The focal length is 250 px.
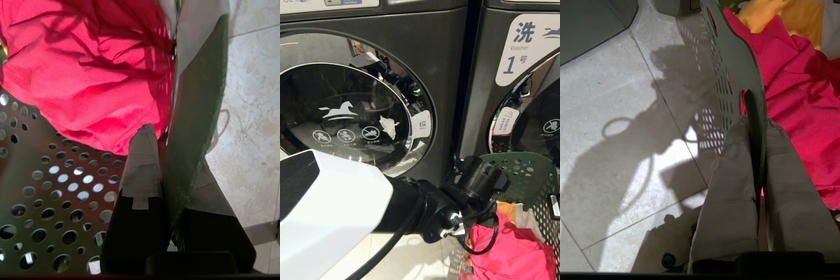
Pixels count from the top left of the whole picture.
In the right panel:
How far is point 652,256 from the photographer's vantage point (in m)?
0.686

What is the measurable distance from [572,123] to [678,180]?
11.48 inches

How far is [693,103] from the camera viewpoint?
2.203 feet

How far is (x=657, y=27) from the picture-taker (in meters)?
0.654

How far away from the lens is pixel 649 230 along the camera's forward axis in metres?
0.685

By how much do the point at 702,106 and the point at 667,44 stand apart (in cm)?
17.8

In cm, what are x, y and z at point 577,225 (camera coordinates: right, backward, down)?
(-30.4, -67.4, 21.5)

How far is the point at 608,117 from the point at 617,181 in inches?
6.41

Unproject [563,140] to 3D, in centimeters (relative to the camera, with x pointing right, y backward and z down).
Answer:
(-32.6, -65.4, 0.0)

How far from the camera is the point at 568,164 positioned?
25.98 inches

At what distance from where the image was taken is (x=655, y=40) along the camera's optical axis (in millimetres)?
655

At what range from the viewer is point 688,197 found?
68.8 centimetres

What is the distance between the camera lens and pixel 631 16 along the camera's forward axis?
0.606 meters

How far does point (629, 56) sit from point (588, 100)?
0.146 m

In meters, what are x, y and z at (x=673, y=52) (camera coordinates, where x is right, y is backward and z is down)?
(-0.066, -0.660, -0.223)

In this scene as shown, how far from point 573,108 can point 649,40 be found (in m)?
0.248

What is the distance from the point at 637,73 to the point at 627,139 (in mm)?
167

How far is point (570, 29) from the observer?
21.23 inches
